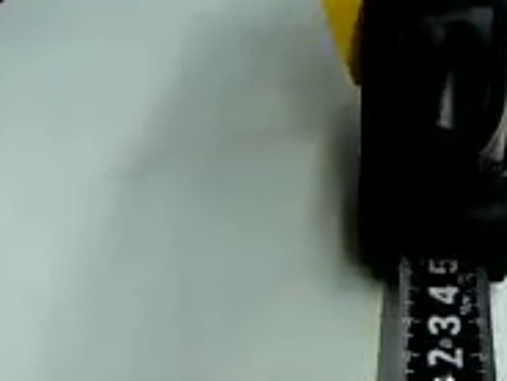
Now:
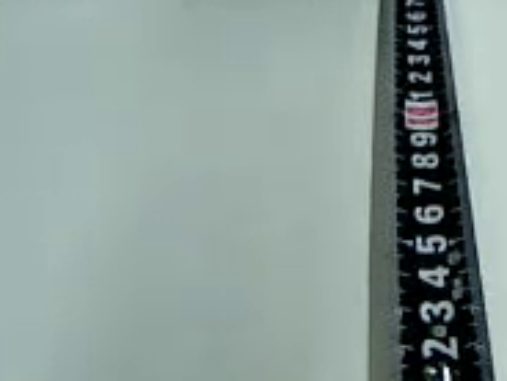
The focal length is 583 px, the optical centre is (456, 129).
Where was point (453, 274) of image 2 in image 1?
moved
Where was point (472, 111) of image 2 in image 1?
out of view
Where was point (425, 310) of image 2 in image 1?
moved
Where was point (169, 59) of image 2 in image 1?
out of view
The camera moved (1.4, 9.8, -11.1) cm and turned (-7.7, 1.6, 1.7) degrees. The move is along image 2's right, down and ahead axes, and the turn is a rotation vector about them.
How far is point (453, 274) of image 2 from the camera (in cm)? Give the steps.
Same point in image 1: it moved, so can't triangulate
Depth by eye ~ 15.1 cm
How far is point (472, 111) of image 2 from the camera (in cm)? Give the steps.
Same point in image 1: out of view, so can't triangulate
Depth by eye ~ 21.8 cm
